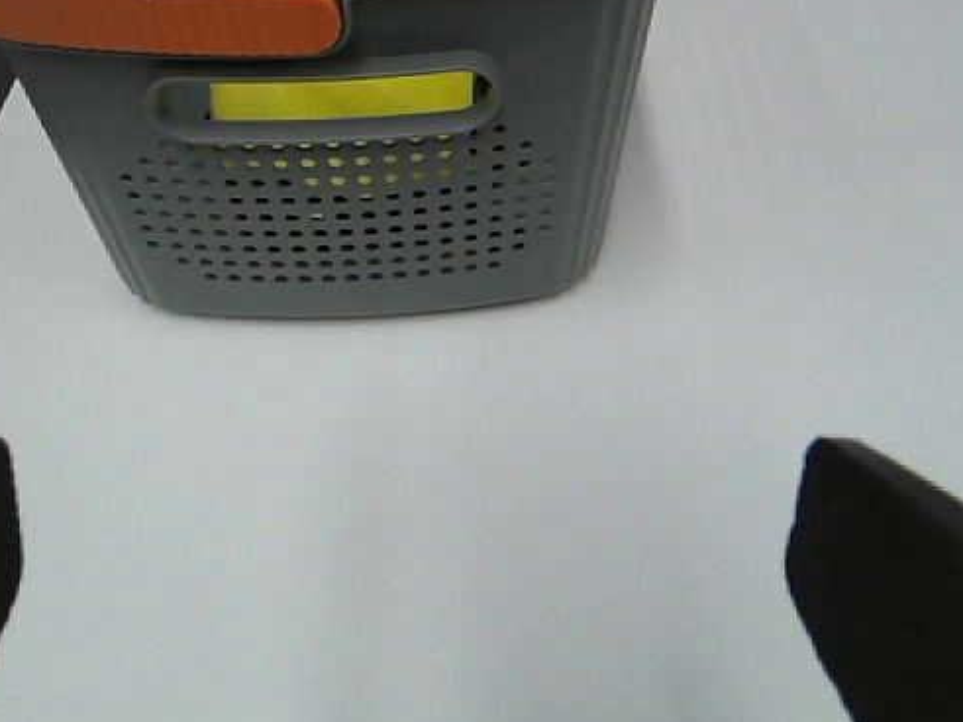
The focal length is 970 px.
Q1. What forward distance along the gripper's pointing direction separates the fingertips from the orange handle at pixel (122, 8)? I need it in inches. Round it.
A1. 8 in

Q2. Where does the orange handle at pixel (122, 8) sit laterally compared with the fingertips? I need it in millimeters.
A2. left by 82 mm

